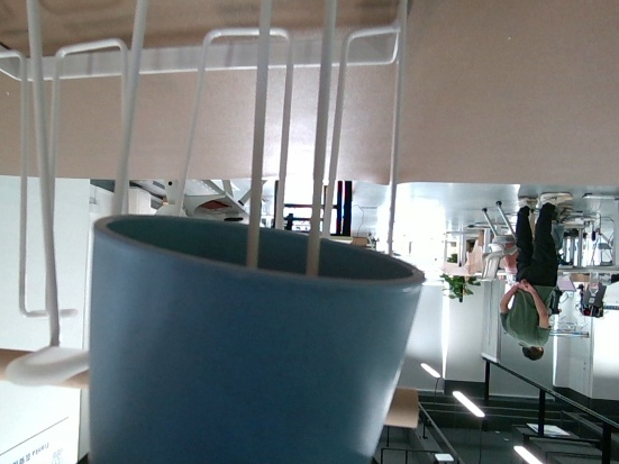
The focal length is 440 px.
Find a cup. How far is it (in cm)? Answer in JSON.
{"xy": [238, 387], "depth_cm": 7.7}
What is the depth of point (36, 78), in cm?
21.6
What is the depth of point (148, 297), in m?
0.078
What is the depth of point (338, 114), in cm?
29.9
